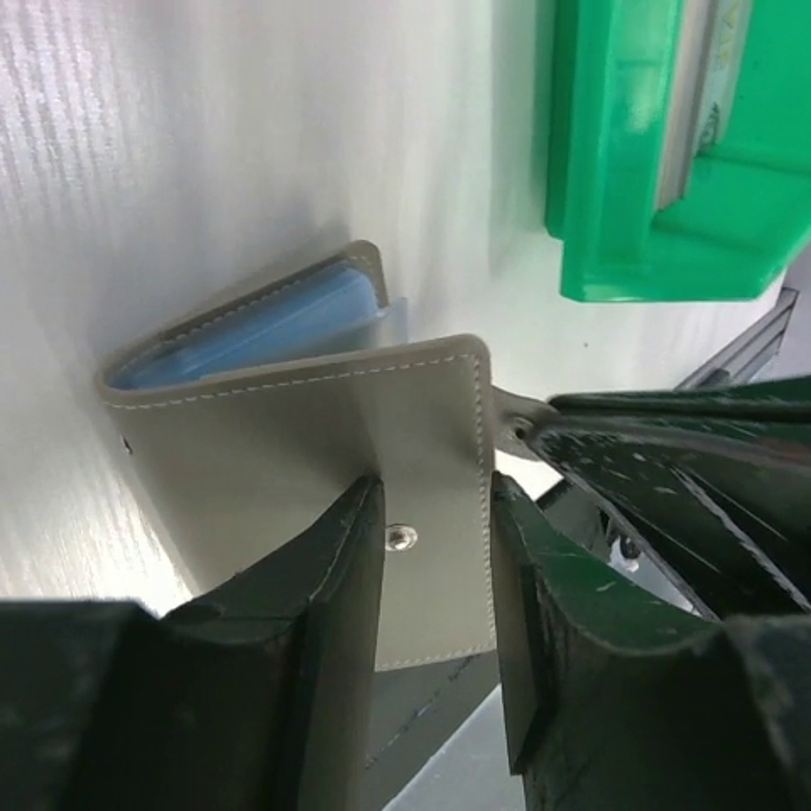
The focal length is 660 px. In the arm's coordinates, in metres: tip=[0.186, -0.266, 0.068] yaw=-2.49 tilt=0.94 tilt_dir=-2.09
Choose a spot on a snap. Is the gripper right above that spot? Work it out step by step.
Snap: at (401, 538)
Where the gripper would land: (435, 491)
Gap right in the image ≈ -0.005 m
Gap up in the image ≈ -0.014 m
Image right, in the arm's axes = (cos(yaw), sin(yaw)) = (cos(-2.49), sin(-2.49)) = (-0.795, -0.606)
Image up, in the arm's axes = (-sin(yaw), cos(yaw)) = (0.606, -0.795)
Move = gap right * image right + gap up * image up = -0.005 * (-0.795, -0.606) + (-0.014) * (0.606, -0.795) = (-0.005, 0.014) m
New position = tip + move = (0.186, -0.266) + (-0.005, 0.014) = (0.181, -0.252) m
Distance to move = sqrt((-0.005)^2 + 0.014^2) = 0.015 m
Lined up (within 0.02 m)? 0.015 < 0.02, so yes
